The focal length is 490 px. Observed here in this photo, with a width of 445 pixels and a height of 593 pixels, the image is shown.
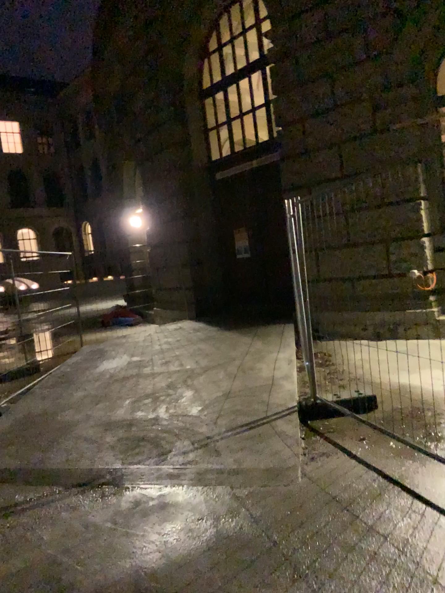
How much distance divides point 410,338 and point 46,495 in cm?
260

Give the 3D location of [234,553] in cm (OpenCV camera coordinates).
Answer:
(6, 130, 244)

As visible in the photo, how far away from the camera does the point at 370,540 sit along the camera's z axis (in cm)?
245

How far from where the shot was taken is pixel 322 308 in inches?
166

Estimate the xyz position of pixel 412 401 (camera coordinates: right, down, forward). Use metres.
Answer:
(1.23, 0.71, 3.17)

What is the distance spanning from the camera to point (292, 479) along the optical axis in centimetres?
321

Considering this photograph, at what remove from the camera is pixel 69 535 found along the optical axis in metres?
2.78

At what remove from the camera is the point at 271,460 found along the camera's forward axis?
350cm

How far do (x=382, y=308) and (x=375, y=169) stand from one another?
928 mm

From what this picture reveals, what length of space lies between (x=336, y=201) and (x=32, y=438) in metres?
3.32

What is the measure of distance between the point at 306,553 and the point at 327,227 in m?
2.44

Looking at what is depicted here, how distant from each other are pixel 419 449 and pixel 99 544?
202cm

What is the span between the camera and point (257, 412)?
4.44m

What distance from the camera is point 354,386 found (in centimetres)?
381

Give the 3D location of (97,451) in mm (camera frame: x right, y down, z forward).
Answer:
(-993, 1294, 3953)

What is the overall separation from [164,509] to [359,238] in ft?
7.27

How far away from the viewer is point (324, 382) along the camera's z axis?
442cm

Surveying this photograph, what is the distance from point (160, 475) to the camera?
3.45 metres
